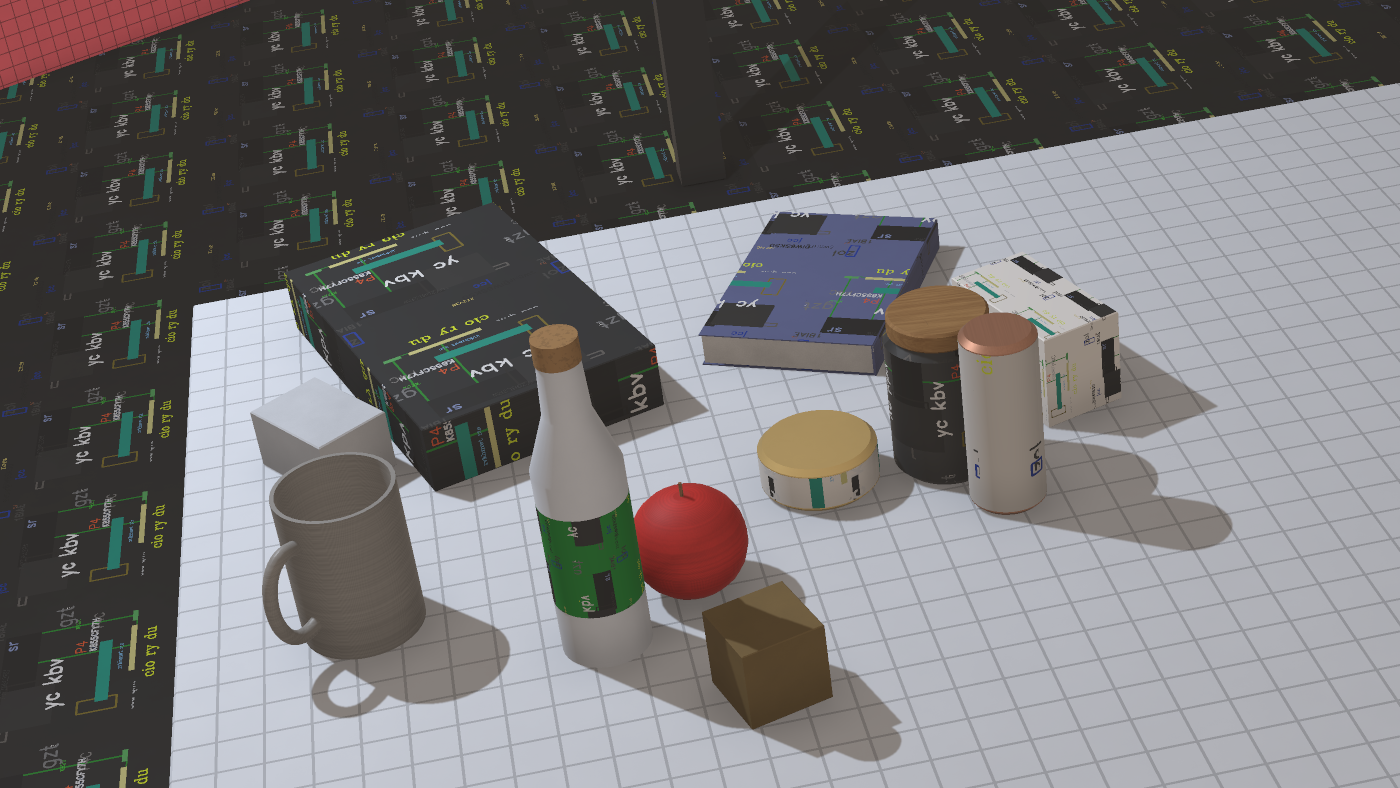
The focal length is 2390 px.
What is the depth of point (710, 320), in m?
1.861
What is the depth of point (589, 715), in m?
1.505
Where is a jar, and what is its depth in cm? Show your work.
Position in the image: (928, 380)
Edges: (917, 478), (940, 285)
Span in the image = √((940 - 917)² + (478 - 285)²) = 194 px
Physical span ≈ 13.6 cm
Depth = focal length × physical span / span in the image = 2390 × 13.6 / 194 = 167.5 cm
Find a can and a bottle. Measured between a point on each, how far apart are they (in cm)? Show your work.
Can: at (818, 460), depth ≈ 165.8 cm
Bottle: at (585, 513), depth ≈ 148.3 cm
Gap in the image plane ≈ 15.6 cm
Depth gap = 165.8 - 148.3 = 17.5 cm
Total distance = √(gap in the image plane² + depth gap²) = √(15.6² + 17.5²) = 23.4 cm
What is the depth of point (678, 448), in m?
1.760
